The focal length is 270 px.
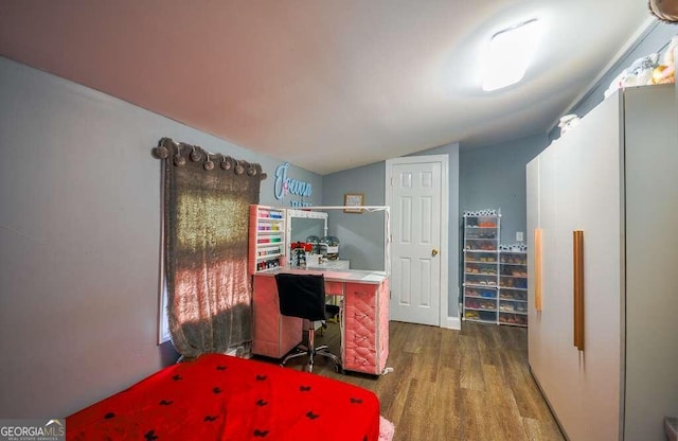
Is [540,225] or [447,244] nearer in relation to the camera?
[540,225]

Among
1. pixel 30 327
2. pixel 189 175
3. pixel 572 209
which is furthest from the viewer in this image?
pixel 189 175

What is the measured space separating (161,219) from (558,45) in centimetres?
292

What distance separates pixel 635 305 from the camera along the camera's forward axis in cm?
112

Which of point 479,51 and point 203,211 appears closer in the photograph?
point 479,51

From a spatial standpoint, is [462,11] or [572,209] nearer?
[462,11]

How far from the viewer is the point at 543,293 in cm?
204

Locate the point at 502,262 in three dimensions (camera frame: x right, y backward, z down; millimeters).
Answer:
(2358, -3906, 603)

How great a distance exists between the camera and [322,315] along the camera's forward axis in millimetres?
2314

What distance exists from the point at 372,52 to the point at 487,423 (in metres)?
2.46

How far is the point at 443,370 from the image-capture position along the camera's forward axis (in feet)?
8.24

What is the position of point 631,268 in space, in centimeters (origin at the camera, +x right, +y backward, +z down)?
(122, -113, 20)

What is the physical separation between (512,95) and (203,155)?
2708 millimetres

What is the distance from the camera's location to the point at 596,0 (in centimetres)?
144

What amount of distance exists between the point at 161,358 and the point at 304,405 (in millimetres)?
1253

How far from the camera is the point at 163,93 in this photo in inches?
64.6

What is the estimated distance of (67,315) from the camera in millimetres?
1430

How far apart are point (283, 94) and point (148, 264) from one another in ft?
4.81

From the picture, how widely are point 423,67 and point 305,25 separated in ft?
2.77

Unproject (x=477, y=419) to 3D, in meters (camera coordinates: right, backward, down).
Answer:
(0.95, -1.87, 1.37)

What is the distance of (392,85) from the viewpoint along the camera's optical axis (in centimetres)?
189

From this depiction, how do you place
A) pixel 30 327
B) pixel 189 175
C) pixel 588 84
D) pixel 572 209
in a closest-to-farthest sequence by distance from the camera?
1. pixel 30 327
2. pixel 572 209
3. pixel 189 175
4. pixel 588 84

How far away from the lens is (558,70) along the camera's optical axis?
2.15 meters
